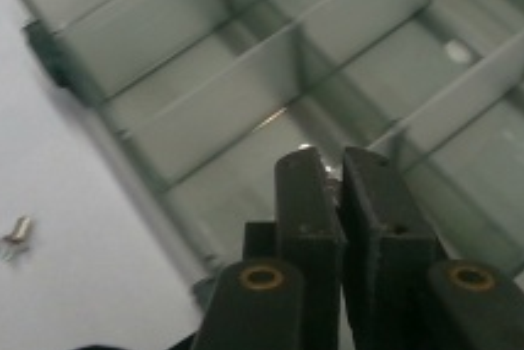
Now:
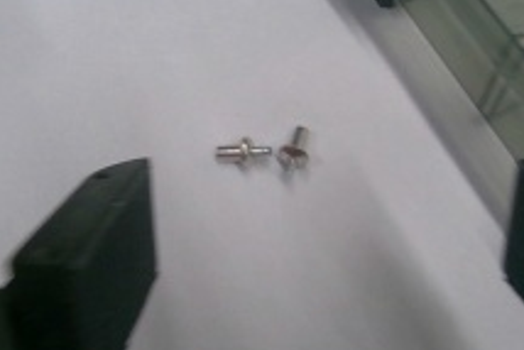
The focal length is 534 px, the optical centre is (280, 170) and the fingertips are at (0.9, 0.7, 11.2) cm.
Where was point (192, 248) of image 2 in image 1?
out of view
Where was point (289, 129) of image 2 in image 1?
[14, 220]
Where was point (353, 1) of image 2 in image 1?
[70, 104]
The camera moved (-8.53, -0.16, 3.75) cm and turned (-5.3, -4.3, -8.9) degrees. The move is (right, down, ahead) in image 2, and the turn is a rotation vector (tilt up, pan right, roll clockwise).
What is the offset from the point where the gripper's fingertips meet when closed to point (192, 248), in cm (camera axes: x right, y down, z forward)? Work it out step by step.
In image 1: out of view, so can't triangulate
Estimated depth ≈ 15.8 cm
Right of the camera = (x - centre x) * depth / focal length = (192 - 280) * 15.8 / 534 = -2.6 cm
Down from the camera = (y - centre y) * depth / focal length = (248 - 170) * 15.8 / 534 = 2.3 cm
Offset = (right, down, depth) - fingertips = (-2.6, 2.3, 15.8) - (0.9, 0.7, 11.2) = (-3.5, 1.6, 4.6) cm
Between the fingers? no
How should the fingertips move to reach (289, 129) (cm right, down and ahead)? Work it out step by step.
In image 1: (14, 220)
Lens distortion: small
Without the rotation = (14, 220) rotated by (5.3, 4.3, 8.9) degrees = (62, 133)
Parallax in x = 62 - 289 = -227 px
Pixels from centre = 62 - 280 = -218 px
Depth = (focal length * move right - pixels from centre * move ahead) / parallax = (534 * (-8.53) - (-218) * 3.75) / (-227) = (-4555.02 - (-817.5)) / (-227) = -3737.52 / (-227) = 16.5 cm
Right of the camera = (x - centre x) * depth / focal length = (289 - 280) * 16.5 / 534 = 0.3 cm
Down from the camera = (y - centre y) * depth / focal length = (129 - 170) * 16.5 / 534 = -1.3 cm
Offset = (right, down, depth) - fingertips = (0.3, -1.3, 16.5) - (0.9, 0.7, 11.2) = (-0.6, -2.0, 5.3) cm
Between the fingers? no
